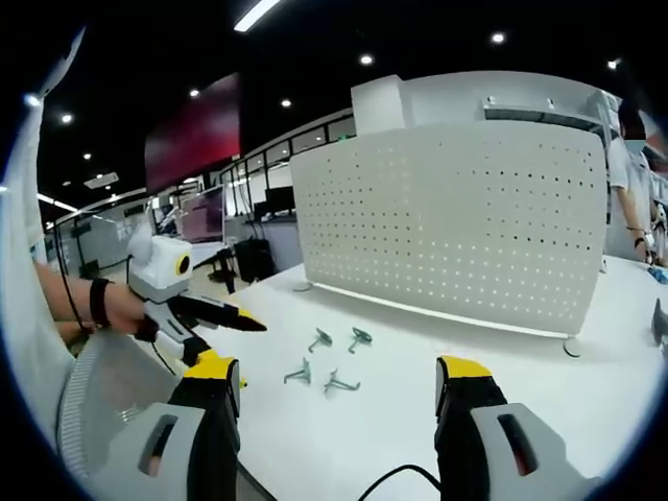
Measured from the camera, the point at x=504, y=335 is 30 cm away.
Along the camera's viewing axis, the point at x=259, y=148 is 496 cm out.
From the viewpoint, the point at x=216, y=336 is farther than the point at x=354, y=367 by approximately 10 cm.
Between the point at x=216, y=336 and the point at x=504, y=335, the distance is 59 cm.
The distance from the camera to the point at x=347, y=137 is 345 cm.
